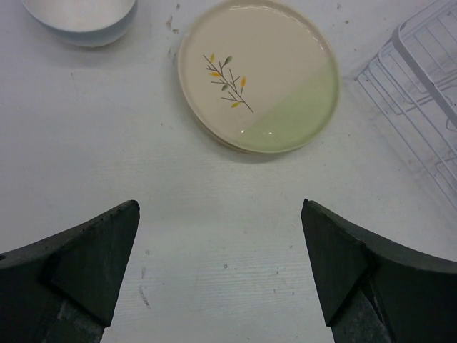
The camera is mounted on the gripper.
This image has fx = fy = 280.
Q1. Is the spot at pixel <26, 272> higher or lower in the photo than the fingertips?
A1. lower

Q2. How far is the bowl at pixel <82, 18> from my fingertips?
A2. 349 millimeters

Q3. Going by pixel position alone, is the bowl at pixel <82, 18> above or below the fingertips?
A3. above

